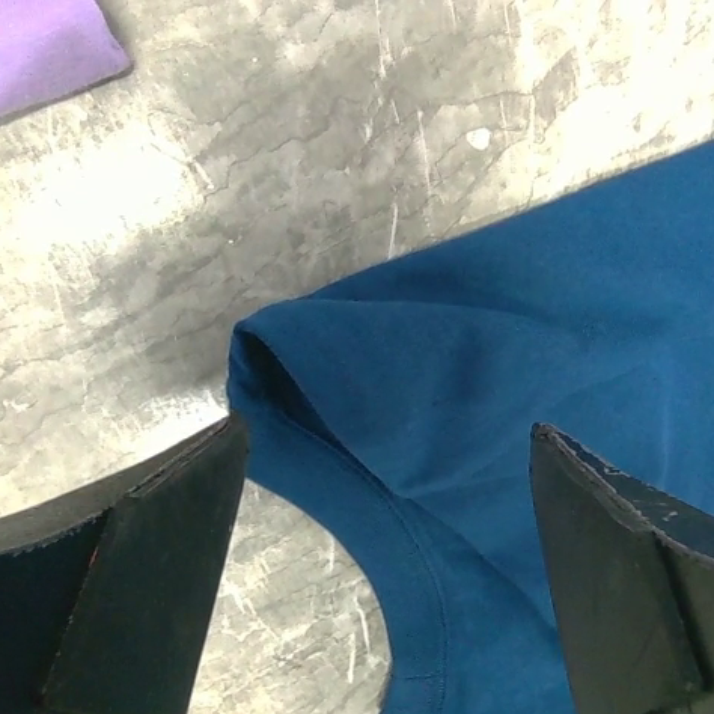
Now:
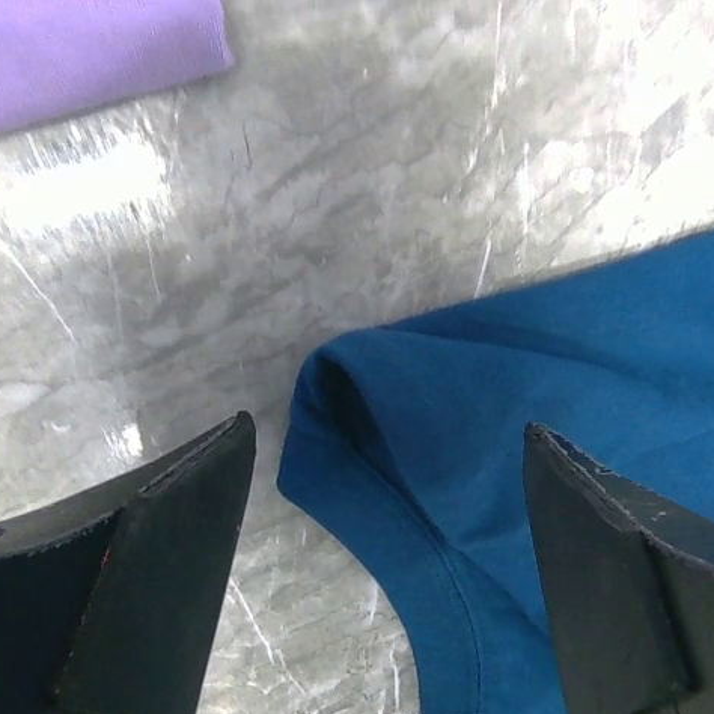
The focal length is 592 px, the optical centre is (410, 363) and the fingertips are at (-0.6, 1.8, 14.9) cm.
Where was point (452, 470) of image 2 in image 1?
[380, 423]
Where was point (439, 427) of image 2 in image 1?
[359, 383]
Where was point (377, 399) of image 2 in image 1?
[296, 364]
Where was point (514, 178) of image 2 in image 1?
[411, 144]
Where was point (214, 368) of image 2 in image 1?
[152, 342]
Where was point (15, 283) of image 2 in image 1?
out of view
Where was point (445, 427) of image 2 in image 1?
[365, 383]
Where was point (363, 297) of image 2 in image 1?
[282, 267]
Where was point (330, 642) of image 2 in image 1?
[295, 590]
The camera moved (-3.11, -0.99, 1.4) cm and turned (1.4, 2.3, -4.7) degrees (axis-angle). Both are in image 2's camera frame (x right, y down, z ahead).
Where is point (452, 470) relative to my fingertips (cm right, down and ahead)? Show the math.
Same point in image 1: (380, 423)
Lens distortion: small
Corrected for the turn = (380, 423) rotated by (-1.4, -2.3, 4.7) degrees = (351, 434)
Parallax in x = 351 - 452 = -101 px
Pixels from centre = 351 - 410 = -59 px
Depth = (focal length · move right - pixels from centre · move ahead) / parallax = (592 · (-3.11) - (-59) · 1.4) / (-101) = (-1841.12 - (-82.6)) / (-101) = -1758.52 / (-101) = 17.4 cm
Right of the camera = (x - centre x) · depth / focal length = (452 - 410) · 17.4 / 592 = 1.2 cm
Down from the camera = (y - centre y) · depth / focal length = (470 - 363) · 17.4 / 592 = 3.1 cm
Offset = (right, down, depth) - fingertips = (1.2, 3.1, 17.4) - (-0.6, 1.8, 14.9) = (1.8, 1.3, 2.5) cm
Is that point where the fingertips would close? no
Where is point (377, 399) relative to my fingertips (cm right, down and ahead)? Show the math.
Same point in image 1: (296, 364)
Lens distortion: small
Corrected for the turn = (296, 364) rotated by (-1.4, -2.3, 4.7) degrees = (271, 368)
Parallax in x = 271 - 377 = -106 px
Pixels from centre = 271 - 410 = -139 px
Depth = (focal length · move right - pixels from centre · move ahead) / parallax = (592 · (-3.11) - (-139) · 1.4) / (-106) = (-1841.12 - (-194.6)) / (-106) = -1646.52 / (-106) = 15.5 cm
Right of the camera = (x - centre x) · depth / focal length = (377 - 410) · 15.5 / 592 = -0.9 cm
Down from the camera = (y - centre y) · depth / focal length = (399 - 363) · 15.5 / 592 = 0.9 cm
Offset = (right, down, depth) - fingertips = (-0.9, 0.9, 15.5) - (-0.6, 1.8, 14.9) = (-0.3, -0.9, 0.6) cm
Is that point where the fingertips would close? maybe
